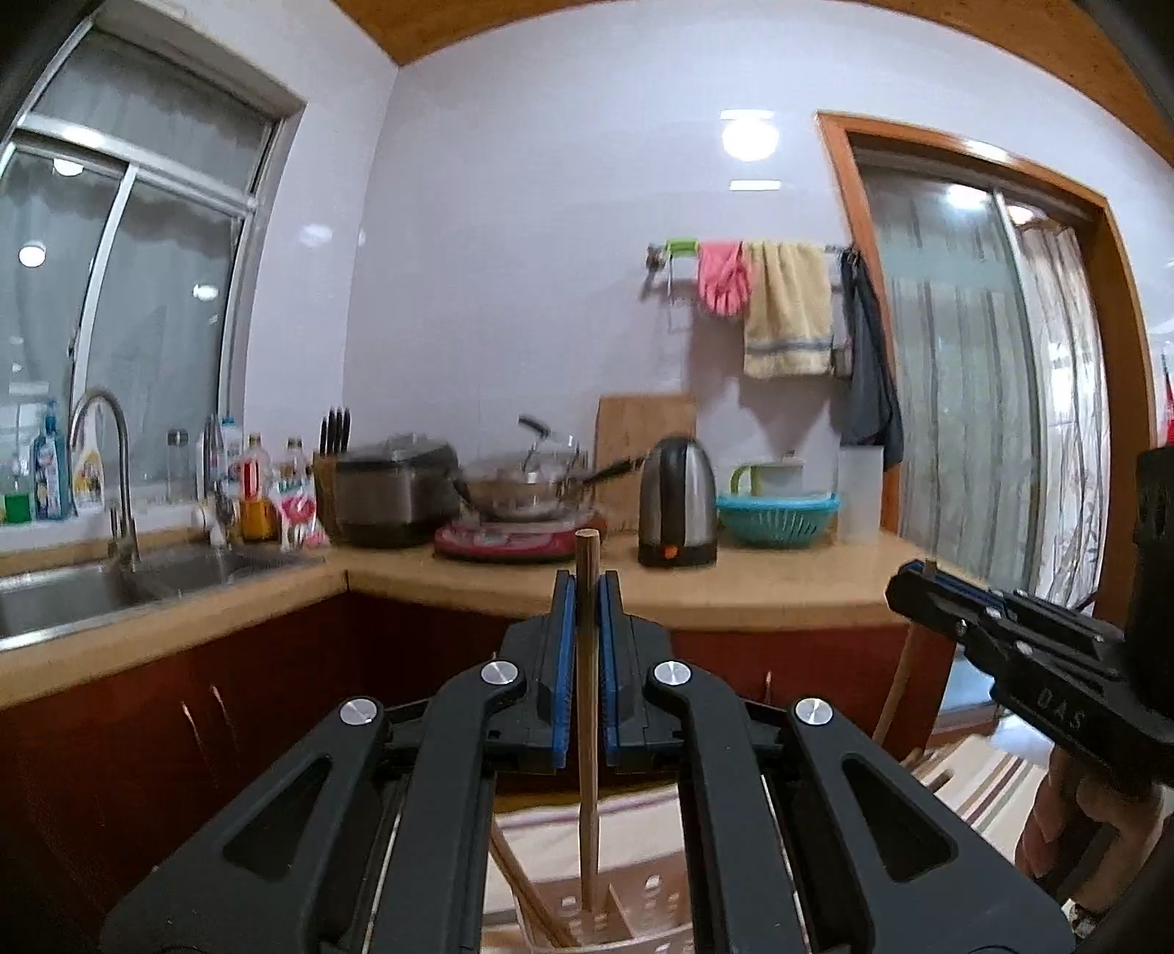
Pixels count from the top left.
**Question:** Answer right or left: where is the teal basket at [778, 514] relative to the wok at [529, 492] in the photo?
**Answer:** right

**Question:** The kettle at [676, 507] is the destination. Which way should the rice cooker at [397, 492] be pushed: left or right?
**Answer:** right

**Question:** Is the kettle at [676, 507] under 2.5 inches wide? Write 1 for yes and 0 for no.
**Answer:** 0

